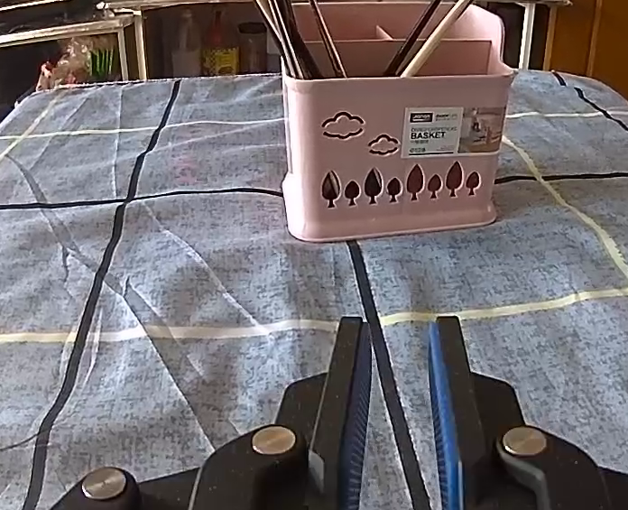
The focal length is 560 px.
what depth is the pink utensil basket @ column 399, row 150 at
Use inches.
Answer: 13.6 in
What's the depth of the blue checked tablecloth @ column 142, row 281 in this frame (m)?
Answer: 0.329 m
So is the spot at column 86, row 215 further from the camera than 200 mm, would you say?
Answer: yes
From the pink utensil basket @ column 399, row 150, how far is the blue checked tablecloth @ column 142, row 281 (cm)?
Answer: 18.1 cm
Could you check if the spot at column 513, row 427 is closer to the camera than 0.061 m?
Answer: no
